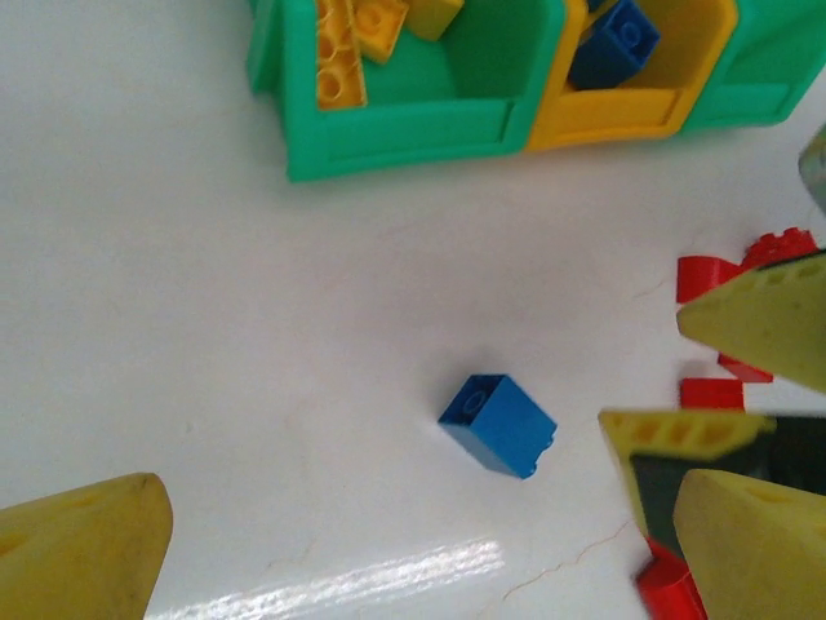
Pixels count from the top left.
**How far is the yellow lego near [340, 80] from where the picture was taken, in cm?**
Roughly 22.3 cm

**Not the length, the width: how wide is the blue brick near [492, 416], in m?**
Roughly 0.049 m

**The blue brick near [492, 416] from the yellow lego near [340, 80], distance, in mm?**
Roughly 164 mm

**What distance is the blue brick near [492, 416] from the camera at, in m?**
Roughly 0.229 m

